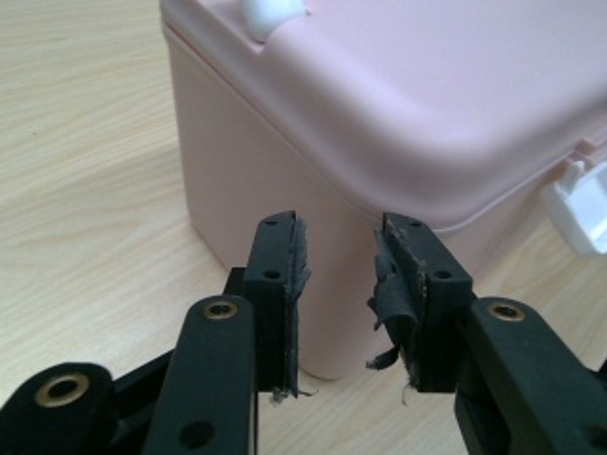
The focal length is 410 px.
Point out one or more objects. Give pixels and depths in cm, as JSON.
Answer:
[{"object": "box", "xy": [435, 93], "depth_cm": 9.6}, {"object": "latch", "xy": [592, 205], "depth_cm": 16.2}]

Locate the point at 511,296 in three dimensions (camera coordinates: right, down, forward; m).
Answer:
(0.134, 0.045, 0.264)

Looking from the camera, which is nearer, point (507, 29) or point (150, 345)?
point (507, 29)

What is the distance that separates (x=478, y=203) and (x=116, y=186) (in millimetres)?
246

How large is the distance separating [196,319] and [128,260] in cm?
19.4

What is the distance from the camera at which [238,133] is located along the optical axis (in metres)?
0.158

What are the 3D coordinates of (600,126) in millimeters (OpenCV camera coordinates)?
(111, -38, 152)

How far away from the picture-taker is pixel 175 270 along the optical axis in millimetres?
242

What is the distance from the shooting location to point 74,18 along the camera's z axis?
1.376ft

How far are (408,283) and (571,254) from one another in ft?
0.907

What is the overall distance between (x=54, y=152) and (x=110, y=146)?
37mm

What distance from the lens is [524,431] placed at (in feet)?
0.170

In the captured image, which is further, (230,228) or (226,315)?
(230,228)

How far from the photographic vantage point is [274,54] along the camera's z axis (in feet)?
0.351

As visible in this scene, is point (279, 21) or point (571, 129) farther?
point (571, 129)

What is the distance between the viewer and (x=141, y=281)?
0.766 ft

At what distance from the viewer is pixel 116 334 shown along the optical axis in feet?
0.693

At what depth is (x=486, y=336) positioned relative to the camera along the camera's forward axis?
0.064m
